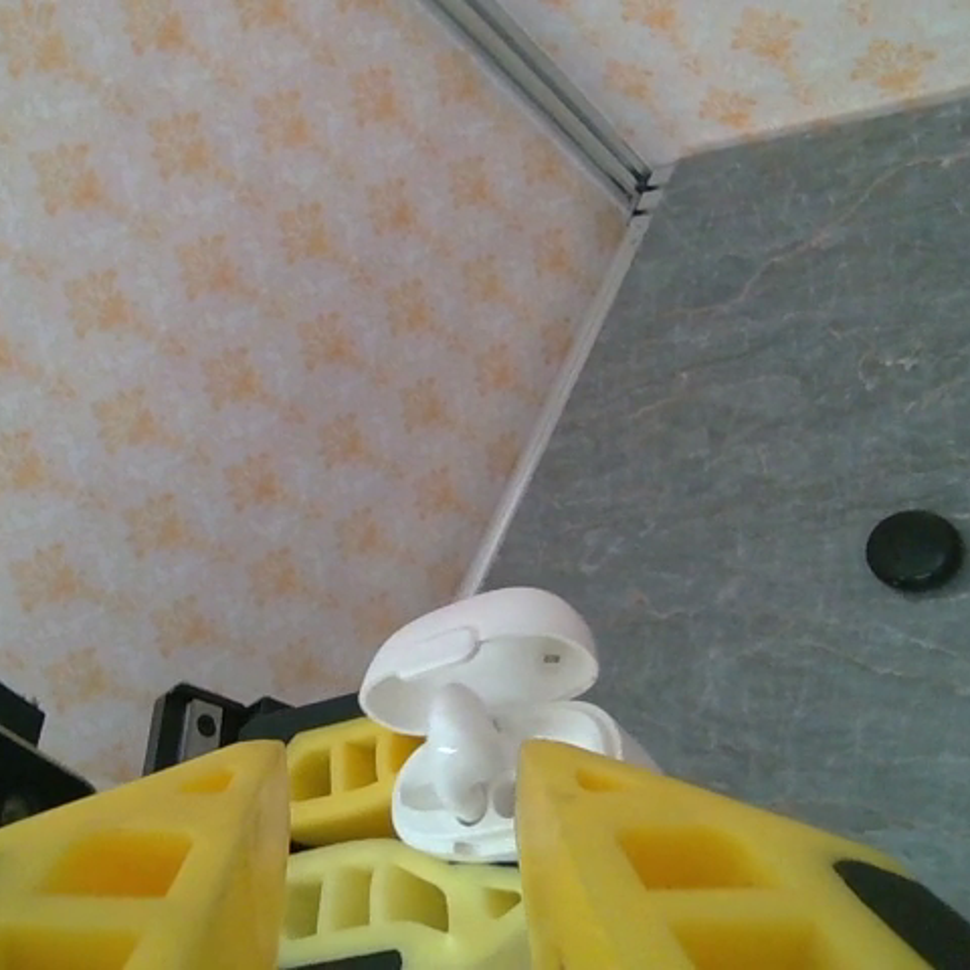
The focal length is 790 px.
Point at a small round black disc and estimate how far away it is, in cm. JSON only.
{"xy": [914, 546], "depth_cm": 45.6}
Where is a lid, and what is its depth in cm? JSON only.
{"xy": [516, 645], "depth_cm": 12.9}
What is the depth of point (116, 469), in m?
0.648
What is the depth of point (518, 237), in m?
0.815
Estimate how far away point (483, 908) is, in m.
0.129
